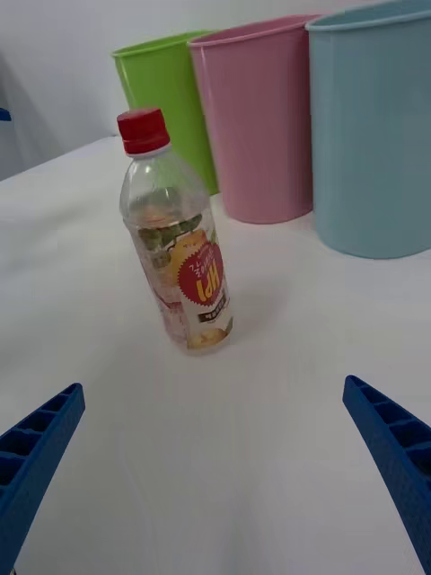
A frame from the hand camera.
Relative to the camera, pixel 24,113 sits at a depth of 130.1 cm.
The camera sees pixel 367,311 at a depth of 33.8 cm.
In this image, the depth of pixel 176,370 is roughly 32.6 cm.
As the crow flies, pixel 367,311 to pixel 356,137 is 16.3 cm.
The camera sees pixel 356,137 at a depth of 32.5 cm.
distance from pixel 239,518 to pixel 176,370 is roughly 13.5 cm
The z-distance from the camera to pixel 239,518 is 22.4 cm.
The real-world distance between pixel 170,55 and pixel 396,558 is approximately 54.5 cm.
